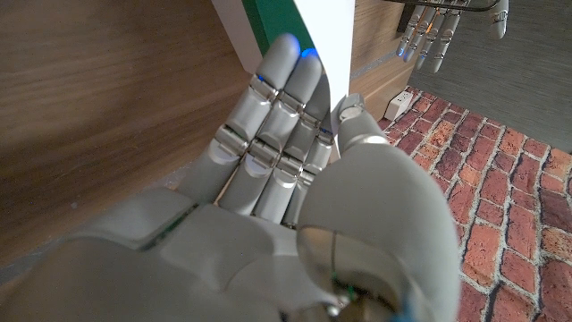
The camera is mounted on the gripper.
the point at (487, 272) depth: 440mm
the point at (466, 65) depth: 1481mm
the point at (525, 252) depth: 472mm
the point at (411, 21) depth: 407mm
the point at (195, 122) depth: 255mm
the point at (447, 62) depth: 1543mm
